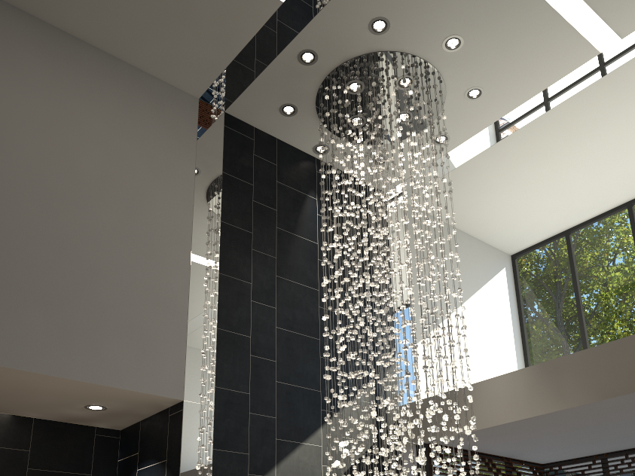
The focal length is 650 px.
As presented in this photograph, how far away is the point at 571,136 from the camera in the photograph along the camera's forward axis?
7518mm

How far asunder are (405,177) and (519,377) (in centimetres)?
291

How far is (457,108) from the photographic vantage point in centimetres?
710

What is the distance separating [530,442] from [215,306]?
12.5 feet

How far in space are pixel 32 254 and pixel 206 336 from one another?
1571mm

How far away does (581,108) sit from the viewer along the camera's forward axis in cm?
715

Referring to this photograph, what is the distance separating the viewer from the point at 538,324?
355 inches

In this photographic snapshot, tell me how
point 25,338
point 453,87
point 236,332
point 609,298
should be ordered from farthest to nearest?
point 609,298 > point 453,87 > point 236,332 > point 25,338

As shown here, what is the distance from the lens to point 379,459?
645cm

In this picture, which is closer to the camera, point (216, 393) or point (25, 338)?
point (25, 338)

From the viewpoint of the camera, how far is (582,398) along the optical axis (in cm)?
566

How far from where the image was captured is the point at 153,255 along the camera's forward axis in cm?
575

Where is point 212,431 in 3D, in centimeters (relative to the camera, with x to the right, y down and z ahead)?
(-91, 163, 535)

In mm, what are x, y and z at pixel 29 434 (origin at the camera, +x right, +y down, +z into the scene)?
(-2605, 1749, 5608)

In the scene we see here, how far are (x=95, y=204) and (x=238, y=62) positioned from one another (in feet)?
6.44

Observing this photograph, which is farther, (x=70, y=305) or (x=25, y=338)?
(x=70, y=305)

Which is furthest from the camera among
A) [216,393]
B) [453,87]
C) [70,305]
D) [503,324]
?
[503,324]

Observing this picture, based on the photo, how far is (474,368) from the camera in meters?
8.13

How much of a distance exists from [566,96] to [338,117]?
230 cm

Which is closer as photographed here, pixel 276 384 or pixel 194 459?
pixel 194 459

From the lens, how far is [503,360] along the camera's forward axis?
8621 mm

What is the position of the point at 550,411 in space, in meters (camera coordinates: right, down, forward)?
(2.17, 1.59, 5.86)

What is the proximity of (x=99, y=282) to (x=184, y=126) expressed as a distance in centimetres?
198
